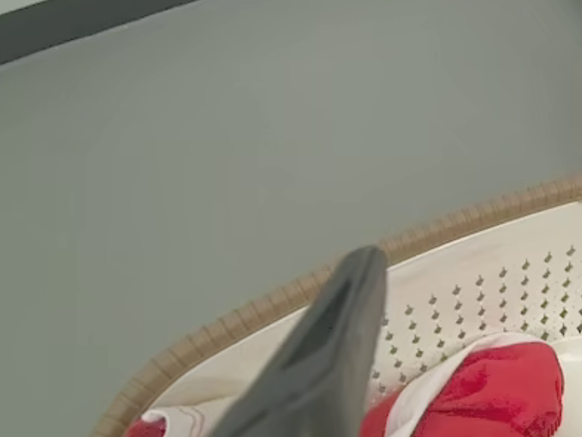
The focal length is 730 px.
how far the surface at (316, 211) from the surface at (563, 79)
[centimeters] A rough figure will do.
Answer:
Close to 22 centimeters.
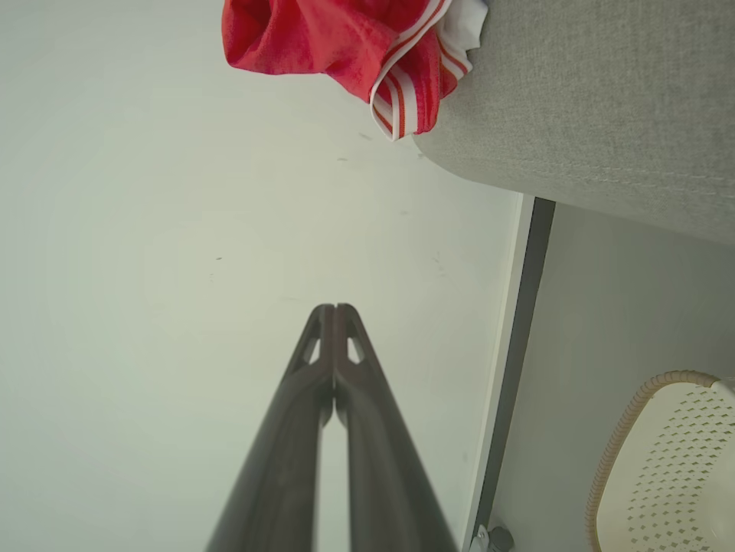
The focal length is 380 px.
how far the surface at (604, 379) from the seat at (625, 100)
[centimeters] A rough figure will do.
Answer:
Close to 57 centimeters.
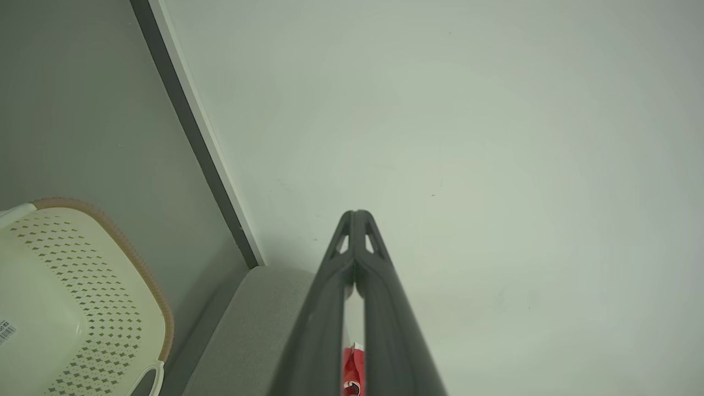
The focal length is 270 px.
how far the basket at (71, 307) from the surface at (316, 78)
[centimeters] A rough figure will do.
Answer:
Close to 58 centimeters.
